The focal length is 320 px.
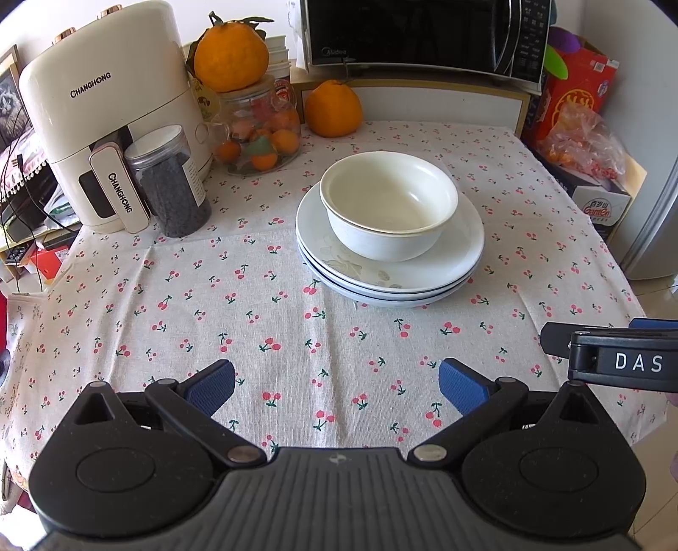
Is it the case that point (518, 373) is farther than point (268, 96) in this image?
No

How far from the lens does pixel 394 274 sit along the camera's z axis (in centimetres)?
25.6

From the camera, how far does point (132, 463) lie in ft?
0.157

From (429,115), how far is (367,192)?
381 mm

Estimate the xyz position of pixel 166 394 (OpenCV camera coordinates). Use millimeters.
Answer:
(-52, 33, 83)

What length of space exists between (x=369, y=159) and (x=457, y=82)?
1.288 feet

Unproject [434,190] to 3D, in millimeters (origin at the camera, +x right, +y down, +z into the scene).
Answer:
(85, -86, 256)

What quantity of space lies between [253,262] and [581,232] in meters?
0.404

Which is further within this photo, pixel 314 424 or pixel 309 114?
pixel 309 114

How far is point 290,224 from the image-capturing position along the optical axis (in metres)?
0.331

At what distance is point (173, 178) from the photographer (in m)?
0.284

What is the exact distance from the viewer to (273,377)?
22.7 cm

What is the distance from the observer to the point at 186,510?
4.0 cm

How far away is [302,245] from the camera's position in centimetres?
25.8

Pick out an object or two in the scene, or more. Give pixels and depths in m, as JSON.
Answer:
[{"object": "air fryer", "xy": [105, 114], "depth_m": 0.235}, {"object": "white bowl", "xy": [388, 206], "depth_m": 0.275}, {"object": "dark-filled jar", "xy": [168, 181], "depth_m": 0.282}, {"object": "cherry-print tablecloth", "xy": [254, 305], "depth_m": 0.268}, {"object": "microwave", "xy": [423, 34], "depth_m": 0.367}]

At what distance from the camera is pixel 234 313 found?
0.265m

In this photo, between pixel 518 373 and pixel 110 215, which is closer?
pixel 518 373

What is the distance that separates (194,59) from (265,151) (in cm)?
16.1
